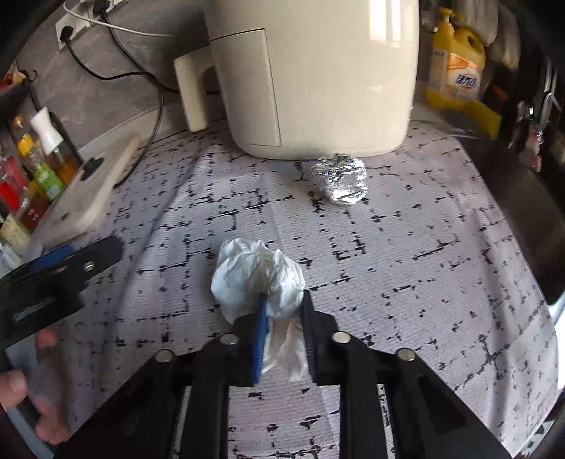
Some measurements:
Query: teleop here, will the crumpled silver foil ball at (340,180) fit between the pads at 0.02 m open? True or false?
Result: False.
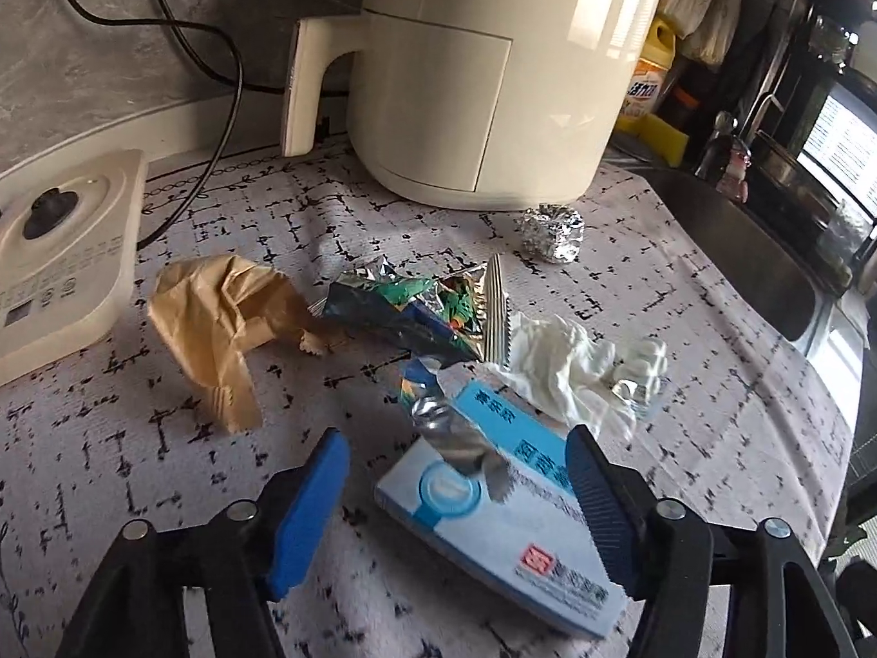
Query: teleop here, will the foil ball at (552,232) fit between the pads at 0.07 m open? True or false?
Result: True.
